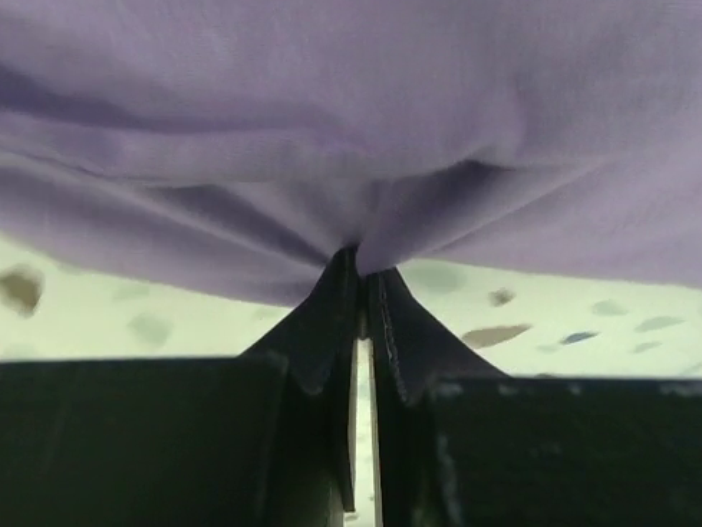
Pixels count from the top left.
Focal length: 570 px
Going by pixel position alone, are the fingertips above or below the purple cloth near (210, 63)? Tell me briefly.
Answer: In the picture, the fingertips are below the purple cloth near (210, 63).
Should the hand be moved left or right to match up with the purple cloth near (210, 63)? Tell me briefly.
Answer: I'd say left.
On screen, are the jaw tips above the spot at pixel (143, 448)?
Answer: Yes.
